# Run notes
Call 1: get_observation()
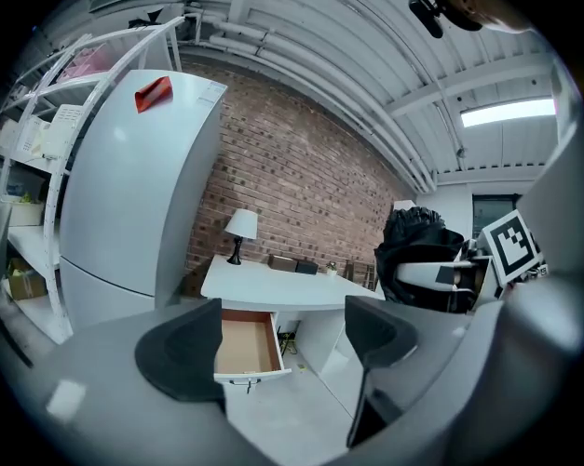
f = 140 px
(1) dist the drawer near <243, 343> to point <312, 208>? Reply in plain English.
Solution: Close to 114.5 cm.
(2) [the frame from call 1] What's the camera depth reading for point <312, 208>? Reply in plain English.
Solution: Depth: 130.2 cm.
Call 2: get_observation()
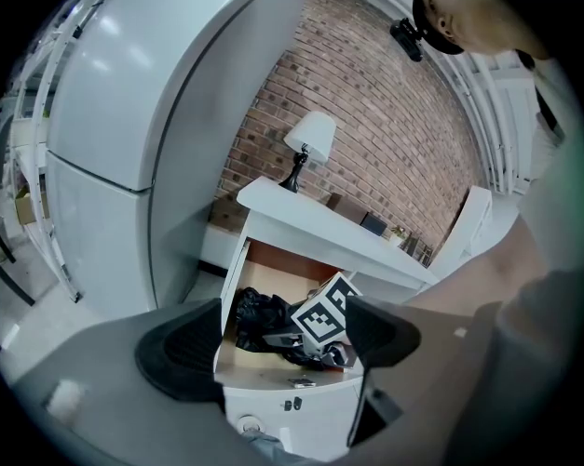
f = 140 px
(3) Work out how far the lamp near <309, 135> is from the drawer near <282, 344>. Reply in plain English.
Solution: Somewhere around 65.4 cm.
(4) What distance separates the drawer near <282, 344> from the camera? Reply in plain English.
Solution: 22.9 cm from the camera.
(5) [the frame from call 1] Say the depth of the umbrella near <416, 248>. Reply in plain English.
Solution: Maybe 12.7 cm.
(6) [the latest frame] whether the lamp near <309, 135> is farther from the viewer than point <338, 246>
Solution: Yes.
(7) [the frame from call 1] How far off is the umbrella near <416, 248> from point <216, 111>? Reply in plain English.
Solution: Roughly 75.4 cm.
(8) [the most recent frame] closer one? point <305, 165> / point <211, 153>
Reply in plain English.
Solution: Point <211, 153> is closer to the camera.
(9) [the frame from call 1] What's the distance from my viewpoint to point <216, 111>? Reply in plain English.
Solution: Roughly 42.8 cm.
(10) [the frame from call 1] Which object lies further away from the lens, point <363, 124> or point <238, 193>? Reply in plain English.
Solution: Point <363, 124> is farther.
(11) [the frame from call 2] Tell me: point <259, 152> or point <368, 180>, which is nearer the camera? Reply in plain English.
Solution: It's point <259, 152>.
